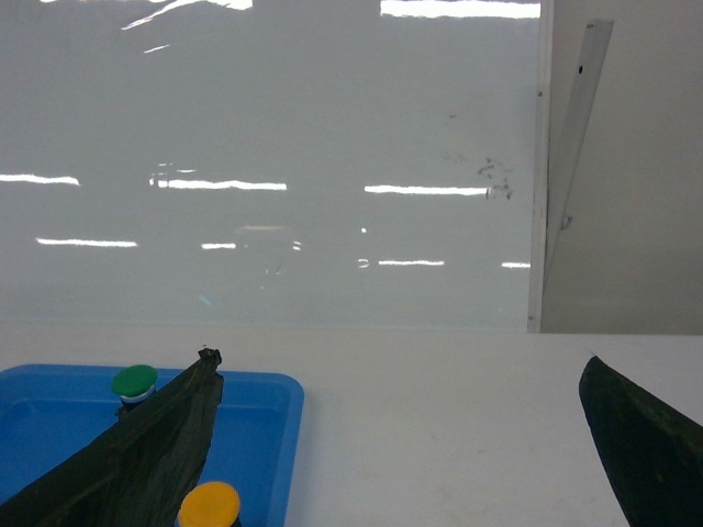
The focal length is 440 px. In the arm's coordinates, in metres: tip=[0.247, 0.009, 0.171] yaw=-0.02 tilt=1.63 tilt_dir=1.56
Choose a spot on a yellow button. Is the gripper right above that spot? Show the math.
Yellow button: pixel (209, 503)
Spot straight below the gripper: below the picture
Offset right in the picture: about -0.102 m
Offset up in the picture: about 0.105 m
Picture right, in the arm's axes = (cos(yaw), sin(yaw)) = (cos(-0.02), sin(-0.02)) = (1.000, -0.020)
Picture up, in the arm's axes = (-sin(yaw), cos(yaw)) = (0.020, 1.000)
Move = offset right * picture right + offset up * picture up = -0.102 * (1.000, -0.020) + 0.105 * (0.020, 1.000) = (-0.100, 0.107) m
Goal = tip + move = (0.247, 0.009) + (-0.100, 0.107) = (0.147, 0.116) m
Distance to move = sqrt((-0.100)^2 + 0.107^2) = 0.146 m
Lined up (within 0.02 m)? 0.146 >= 0.02, so no
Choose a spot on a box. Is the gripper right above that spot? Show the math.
Box: pixel (264, 439)
Spot straight below the gripper: below the picture
Offset right in the picture: about -0.098 m
Offset up in the picture: about 0.226 m
Picture right, in the arm's axes = (cos(yaw), sin(yaw)) = (cos(-0.02), sin(-0.02)) = (1.000, -0.020)
Picture up, in the arm's axes = (-sin(yaw), cos(yaw)) = (0.020, 1.000)
Move = offset right * picture right + offset up * picture up = -0.098 * (1.000, -0.020) + 0.226 * (0.020, 1.000) = (-0.093, 0.228) m
Goal = tip + move = (0.247, 0.009) + (-0.093, 0.228) = (0.154, 0.237) m
Distance to move = sqrt((-0.093)^2 + 0.228^2) = 0.246 m
Lined up (within 0.02 m)? 0.246 >= 0.02, so no
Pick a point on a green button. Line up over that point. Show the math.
Green button: pixel (134, 380)
Spot straight below the gripper: below the picture
Offset right in the picture: about -0.203 m
Offset up in the picture: about 0.216 m
Picture right, in the arm's axes = (cos(yaw), sin(yaw)) = (cos(-0.02), sin(-0.02)) = (1.000, -0.020)
Picture up, in the arm's axes = (-sin(yaw), cos(yaw)) = (0.020, 1.000)
Move = offset right * picture right + offset up * picture up = -0.203 * (1.000, -0.020) + 0.216 * (0.020, 1.000) = (-0.199, 0.220) m
Goal = tip + move = (0.247, 0.009) + (-0.199, 0.220) = (0.048, 0.229) m
Distance to move = sqrt((-0.199)^2 + 0.220^2) = 0.297 m
Lined up before the move (within 0.02 m)? 0.297 >= 0.02, so no
